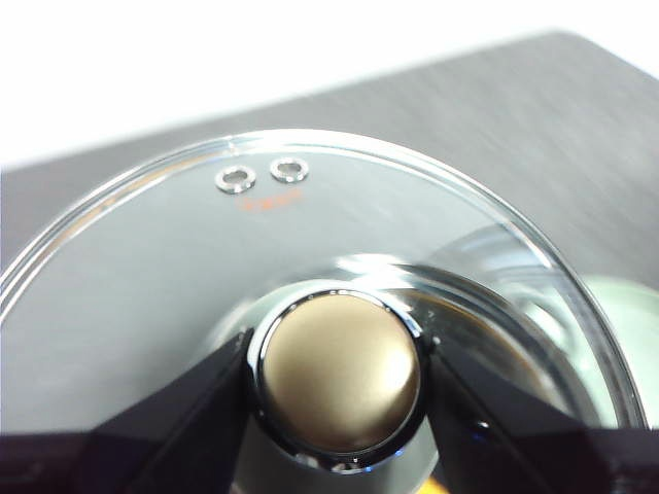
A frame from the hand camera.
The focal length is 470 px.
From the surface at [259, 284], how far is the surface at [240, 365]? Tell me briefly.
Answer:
Roughly 10.5 cm in a straight line.
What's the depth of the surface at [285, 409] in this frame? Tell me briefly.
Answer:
Somewhere near 8.6 cm.
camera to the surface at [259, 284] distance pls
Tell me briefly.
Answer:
The camera is 19.2 cm from the surface at [259, 284].
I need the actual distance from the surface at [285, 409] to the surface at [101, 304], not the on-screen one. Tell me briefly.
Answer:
Estimated: 12.6 cm.
